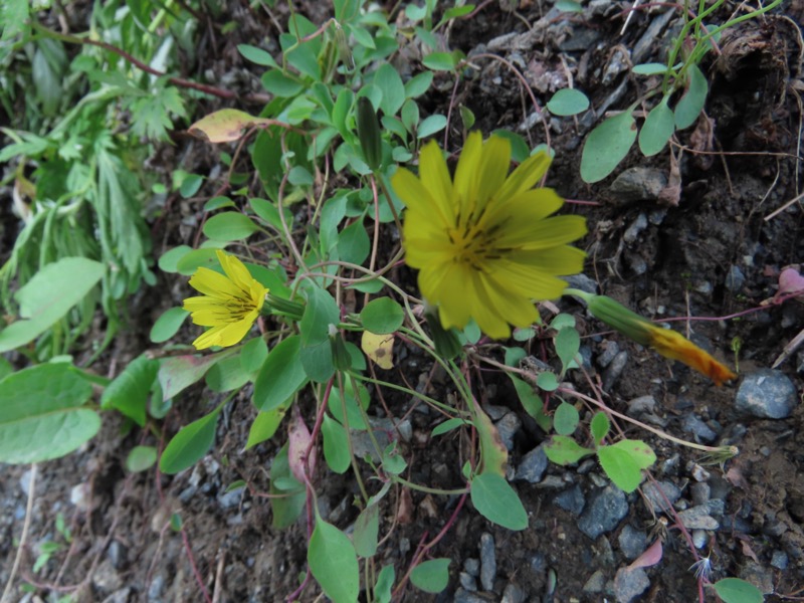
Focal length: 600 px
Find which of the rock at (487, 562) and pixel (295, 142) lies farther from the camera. Pixel (295, 142).
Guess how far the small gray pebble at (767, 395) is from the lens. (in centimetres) 9.2 cm.
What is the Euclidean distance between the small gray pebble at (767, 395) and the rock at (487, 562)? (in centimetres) 5.0 cm.
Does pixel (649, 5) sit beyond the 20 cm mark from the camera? No.
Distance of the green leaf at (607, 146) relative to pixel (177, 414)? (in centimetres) 10.0 cm.
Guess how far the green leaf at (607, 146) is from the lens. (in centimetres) 9.4 cm.
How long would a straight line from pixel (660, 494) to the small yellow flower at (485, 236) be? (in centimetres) 4.8 cm.
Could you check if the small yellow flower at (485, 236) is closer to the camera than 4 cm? No.
